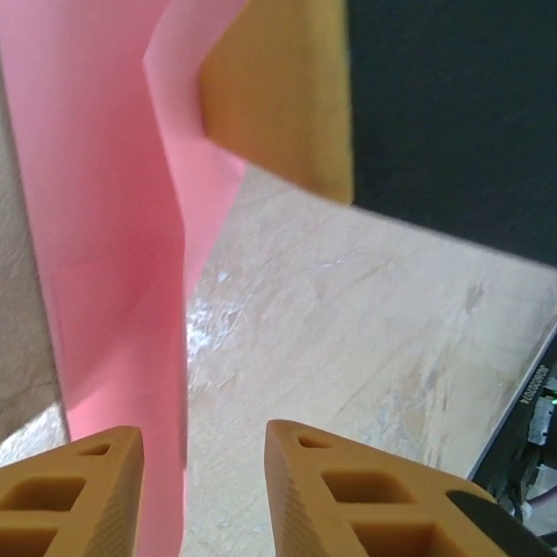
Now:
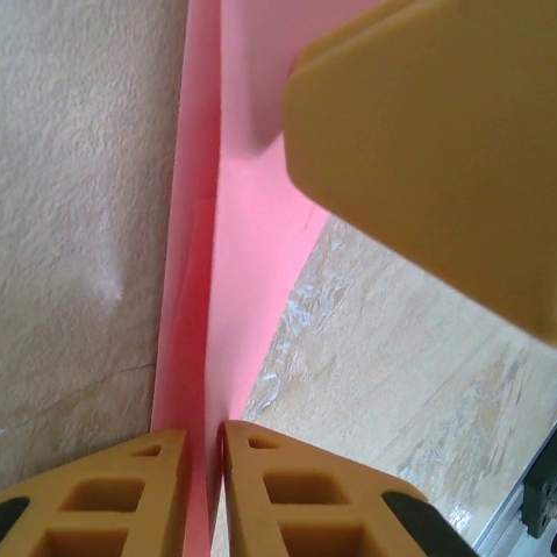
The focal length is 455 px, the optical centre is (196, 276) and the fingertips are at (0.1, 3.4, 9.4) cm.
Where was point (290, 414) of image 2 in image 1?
[199, 420]
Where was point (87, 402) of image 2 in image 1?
[11, 410]
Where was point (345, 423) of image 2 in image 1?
[257, 429]
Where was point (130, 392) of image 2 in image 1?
[47, 402]
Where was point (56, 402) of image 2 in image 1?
out of view
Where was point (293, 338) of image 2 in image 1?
[193, 355]
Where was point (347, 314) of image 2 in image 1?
[243, 334]
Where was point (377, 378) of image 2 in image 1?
[284, 389]
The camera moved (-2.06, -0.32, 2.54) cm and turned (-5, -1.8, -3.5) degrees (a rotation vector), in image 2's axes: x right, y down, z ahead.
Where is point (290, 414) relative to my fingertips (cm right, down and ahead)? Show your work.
Match in image 1: (199, 420)
Lens distortion: small
Without the rotation = (199, 420) rotated by (5, 1.8, 3.5) degrees = (206, 378)
Disparity in x = 206 - 290 = -84 px
Pixels from centre = 206 - 196 = 10 px
Depth = (focal length * move right - pixels from centre * move ahead) / disparity = (455 * (-2.06) - 10 * 2.54) / (-84) = (-937.3 - 25.4) / (-84) = -962.7 / (-84) = 11.5 cm
Right of the camera = (x - centre x) * depth / focal length = (290 - 196) * 11.5 / 455 = 2.4 cm
Down from the camera = (y - centre y) * depth / focal length = (414 - 276) * 11.5 / 455 = 3.5 cm
From the fingertips = (right, down, depth) - fingertips = (2.4, 3.5, 11.5) - (0.1, 3.4, 9.4) = (2.3, 0.1, 2.1) cm
Between the fingers? no
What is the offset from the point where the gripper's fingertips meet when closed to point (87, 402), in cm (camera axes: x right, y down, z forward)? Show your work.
Match in image 1: (11, 410)
Lens distortion: small
Without the rotation = (11, 410) rotated by (5, 1.8, 3.5) degrees = (25, 356)
Disparity in x = 25 - 87 = -62 px
Pixels from centre = 25 - 196 = -171 px
Depth = (focal length * move right - pixels from centre * move ahead) / disparity = (455 * (-2.06) - (-171) * 2.54) / (-62) = (-937.3 - (-434.34)) / (-62) = -502.96 / (-62) = 8.1 cm
Right of the camera = (x - centre x) * depth / focal length = (87 - 196) * 8.1 / 455 = -1.9 cm
Down from the camera = (y - centre y) * depth / focal length = (402 - 276) * 8.1 / 455 = 2.2 cm
From the fingertips = (right, down, depth) - fingertips = (-1.9, 2.2, 8.1) - (0.1, 3.4, 9.4) = (-2.0, -1.2, -1.3) cm
Between the fingers? maybe
